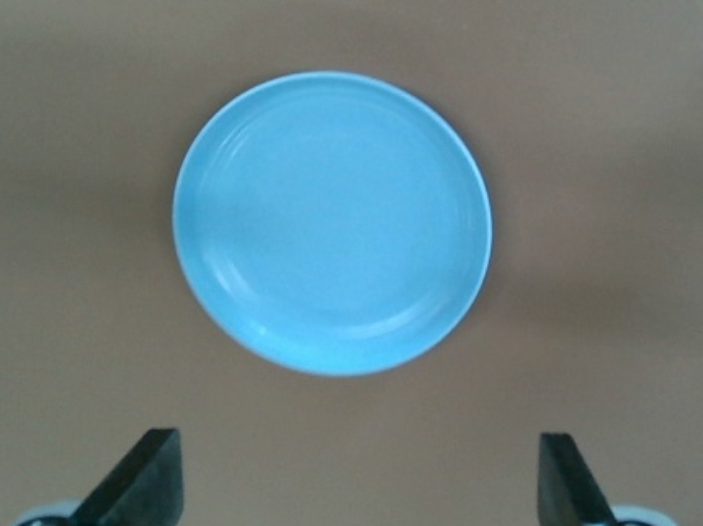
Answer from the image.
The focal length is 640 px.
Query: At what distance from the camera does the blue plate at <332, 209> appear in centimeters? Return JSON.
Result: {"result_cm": 40.9}
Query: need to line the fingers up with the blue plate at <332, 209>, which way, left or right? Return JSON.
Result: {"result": "left"}
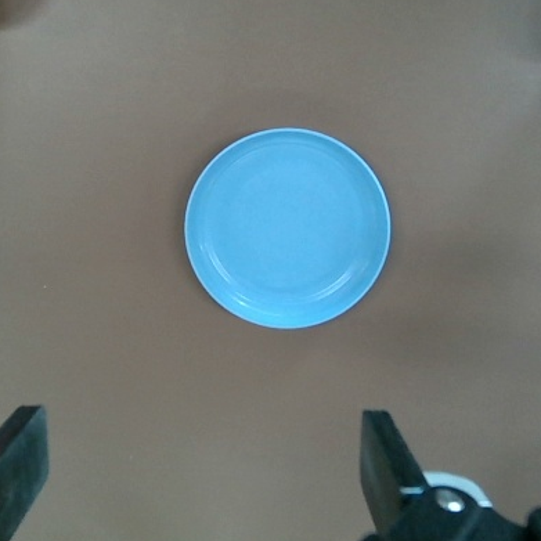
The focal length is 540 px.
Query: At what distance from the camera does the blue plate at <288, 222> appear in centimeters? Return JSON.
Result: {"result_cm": 53.8}
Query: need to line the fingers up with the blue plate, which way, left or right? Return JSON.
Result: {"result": "right"}
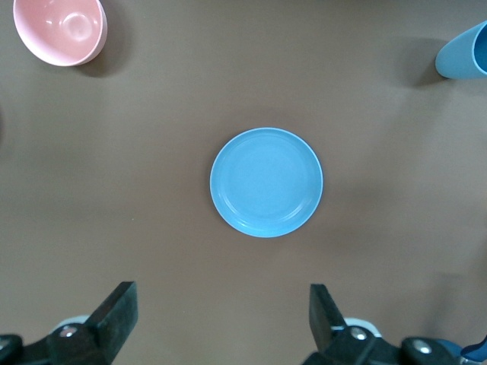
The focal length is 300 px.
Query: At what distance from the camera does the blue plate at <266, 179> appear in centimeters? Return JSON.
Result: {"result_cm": 53.8}
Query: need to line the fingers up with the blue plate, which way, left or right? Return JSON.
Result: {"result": "right"}
